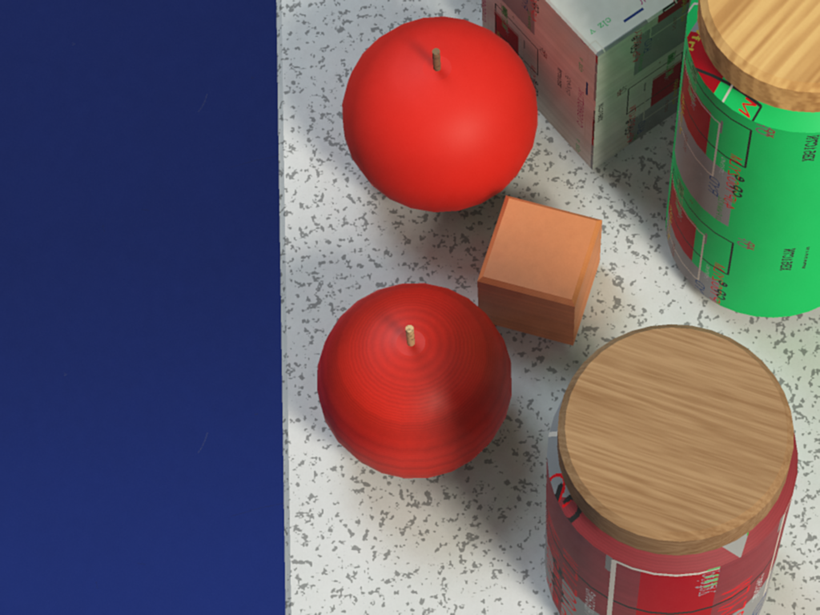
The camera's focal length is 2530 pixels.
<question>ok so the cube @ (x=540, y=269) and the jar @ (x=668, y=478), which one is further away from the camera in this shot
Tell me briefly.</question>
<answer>The cube is further away.</answer>
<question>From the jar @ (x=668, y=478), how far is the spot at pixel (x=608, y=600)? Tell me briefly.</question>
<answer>I get 6 centimetres.</answer>
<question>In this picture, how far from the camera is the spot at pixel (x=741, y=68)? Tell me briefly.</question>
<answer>About 71 centimetres from the camera.</answer>
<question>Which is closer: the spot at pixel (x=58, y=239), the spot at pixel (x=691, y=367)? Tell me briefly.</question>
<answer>The spot at pixel (x=691, y=367), I think.</answer>
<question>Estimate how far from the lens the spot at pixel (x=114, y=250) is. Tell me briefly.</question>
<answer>It's 168 centimetres away.</answer>
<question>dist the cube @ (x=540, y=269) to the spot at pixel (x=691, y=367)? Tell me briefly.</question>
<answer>~12 centimetres</answer>
